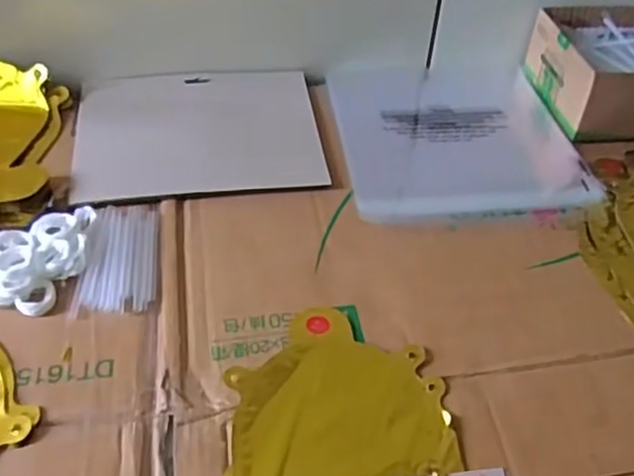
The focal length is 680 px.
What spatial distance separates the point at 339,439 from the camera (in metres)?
0.40

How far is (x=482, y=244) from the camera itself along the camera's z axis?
0.51 metres

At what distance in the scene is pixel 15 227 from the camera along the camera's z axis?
0.49 metres

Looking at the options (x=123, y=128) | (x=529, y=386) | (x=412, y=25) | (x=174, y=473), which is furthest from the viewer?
(x=412, y=25)

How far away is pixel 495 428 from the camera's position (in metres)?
0.41

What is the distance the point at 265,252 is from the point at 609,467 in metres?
0.26

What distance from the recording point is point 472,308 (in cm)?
46.3

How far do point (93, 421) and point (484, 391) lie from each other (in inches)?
9.17

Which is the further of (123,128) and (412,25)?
(412,25)

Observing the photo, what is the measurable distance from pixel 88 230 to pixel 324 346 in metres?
0.19

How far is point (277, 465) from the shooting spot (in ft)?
1.27

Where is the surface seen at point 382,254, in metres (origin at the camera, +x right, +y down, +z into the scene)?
(0.048, 0.012, 0.494)

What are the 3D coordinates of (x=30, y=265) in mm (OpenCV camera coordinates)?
(-188, 17, 460)

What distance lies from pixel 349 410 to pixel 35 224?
0.854 feet

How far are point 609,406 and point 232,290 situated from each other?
10.05 inches

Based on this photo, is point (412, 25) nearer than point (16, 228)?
No

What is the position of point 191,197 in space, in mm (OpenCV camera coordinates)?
(-97, -32, 536)

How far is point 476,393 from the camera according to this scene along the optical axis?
422 mm

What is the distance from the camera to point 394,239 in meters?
0.50

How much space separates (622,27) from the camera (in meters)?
0.67

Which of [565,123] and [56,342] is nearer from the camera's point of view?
[56,342]

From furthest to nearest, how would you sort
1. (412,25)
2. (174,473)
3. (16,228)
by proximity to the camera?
1. (412,25)
2. (16,228)
3. (174,473)

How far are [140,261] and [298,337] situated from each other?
4.94 inches
